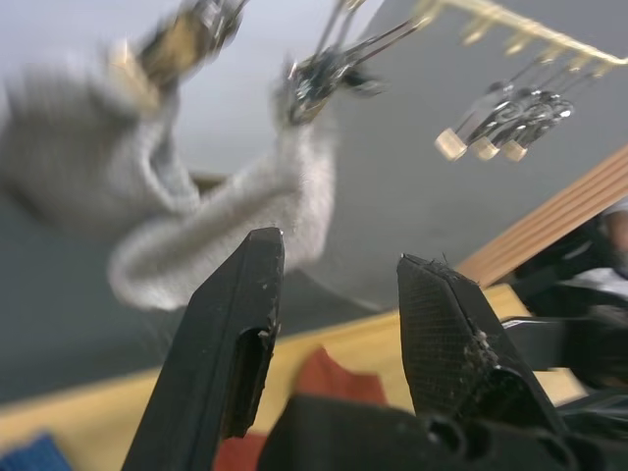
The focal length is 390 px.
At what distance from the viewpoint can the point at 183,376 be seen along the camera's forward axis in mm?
55

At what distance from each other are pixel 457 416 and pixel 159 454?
47 millimetres

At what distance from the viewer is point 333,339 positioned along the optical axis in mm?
440

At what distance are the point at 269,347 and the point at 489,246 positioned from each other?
0.817 meters

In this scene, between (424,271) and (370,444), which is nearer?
(370,444)

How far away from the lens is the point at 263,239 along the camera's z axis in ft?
0.279

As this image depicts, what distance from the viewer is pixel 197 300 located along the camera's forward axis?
0.223 feet

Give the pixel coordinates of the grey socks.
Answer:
(225,225)

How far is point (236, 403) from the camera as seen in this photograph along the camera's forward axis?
0.065 metres

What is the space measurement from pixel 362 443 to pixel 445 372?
32 mm

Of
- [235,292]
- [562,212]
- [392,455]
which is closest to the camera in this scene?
[392,455]

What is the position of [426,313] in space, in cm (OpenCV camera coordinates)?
(2.3, 1.6, 8.1)

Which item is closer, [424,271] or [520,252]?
[424,271]

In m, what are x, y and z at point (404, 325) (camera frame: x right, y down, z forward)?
(0.021, 0.021, 0.091)

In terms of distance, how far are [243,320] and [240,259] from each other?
17mm

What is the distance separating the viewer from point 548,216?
738 millimetres

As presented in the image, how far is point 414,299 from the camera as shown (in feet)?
0.285

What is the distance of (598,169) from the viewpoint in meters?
0.669
